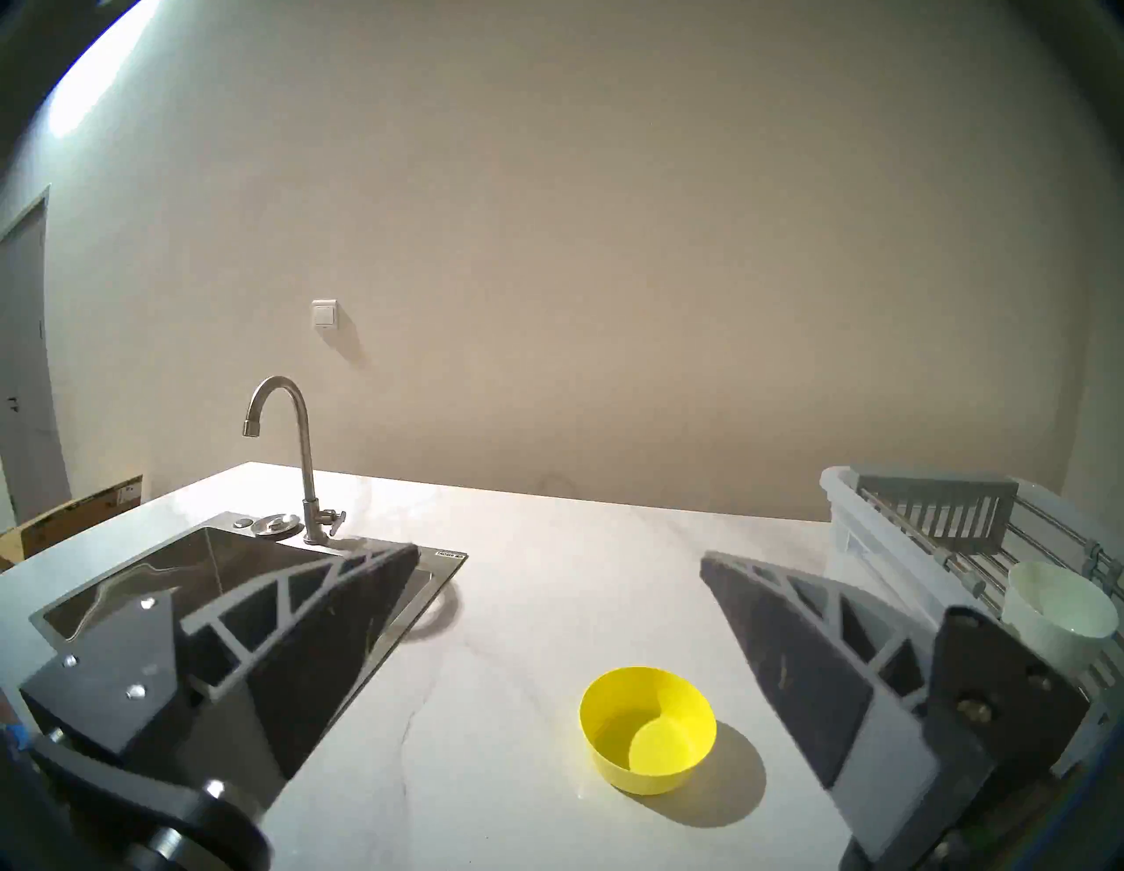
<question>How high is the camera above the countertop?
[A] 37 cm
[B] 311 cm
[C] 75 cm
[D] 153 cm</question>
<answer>A</answer>
